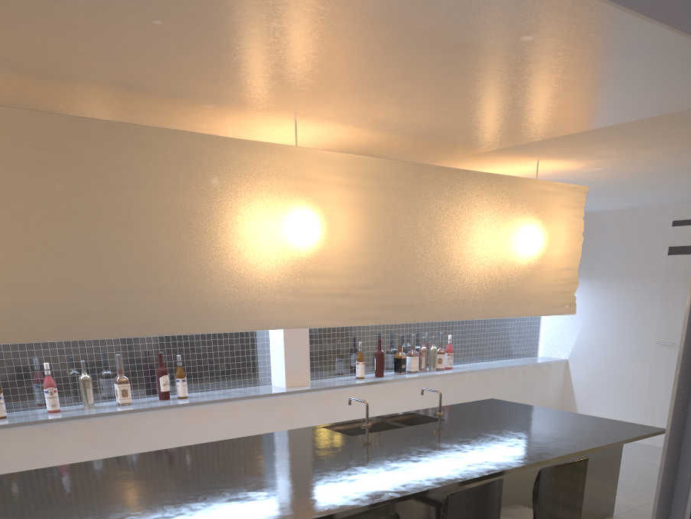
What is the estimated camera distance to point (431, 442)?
6.53 feet

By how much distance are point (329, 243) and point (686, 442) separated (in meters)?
1.01

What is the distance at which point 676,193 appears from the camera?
3100 mm

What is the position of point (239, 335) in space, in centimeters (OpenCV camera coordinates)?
(-46, 32, 286)

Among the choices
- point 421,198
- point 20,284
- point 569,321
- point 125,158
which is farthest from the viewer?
point 569,321

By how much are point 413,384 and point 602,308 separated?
4.26 ft

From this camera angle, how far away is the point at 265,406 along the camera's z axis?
2.68m

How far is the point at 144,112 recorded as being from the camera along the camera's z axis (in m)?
1.68

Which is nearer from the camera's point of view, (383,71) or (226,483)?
(383,71)

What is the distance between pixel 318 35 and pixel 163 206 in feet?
1.68

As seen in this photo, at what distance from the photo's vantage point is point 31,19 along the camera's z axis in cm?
114

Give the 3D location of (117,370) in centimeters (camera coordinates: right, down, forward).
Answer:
(-87, 40, 244)

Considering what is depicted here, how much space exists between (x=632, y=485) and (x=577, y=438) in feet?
2.98

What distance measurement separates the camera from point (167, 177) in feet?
5.00

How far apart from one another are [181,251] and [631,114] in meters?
1.09

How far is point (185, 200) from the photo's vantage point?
5.06 ft

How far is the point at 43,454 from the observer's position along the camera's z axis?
2.16 m

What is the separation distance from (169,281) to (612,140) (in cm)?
128

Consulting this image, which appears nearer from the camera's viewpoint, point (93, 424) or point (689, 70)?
point (689, 70)

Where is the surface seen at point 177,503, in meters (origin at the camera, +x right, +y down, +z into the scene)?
(-0.40, 0.54, 1.40)

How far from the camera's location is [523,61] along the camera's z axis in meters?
1.34

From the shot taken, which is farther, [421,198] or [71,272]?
[421,198]

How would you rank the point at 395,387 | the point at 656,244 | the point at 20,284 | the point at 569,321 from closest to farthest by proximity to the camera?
the point at 20,284
the point at 395,387
the point at 656,244
the point at 569,321
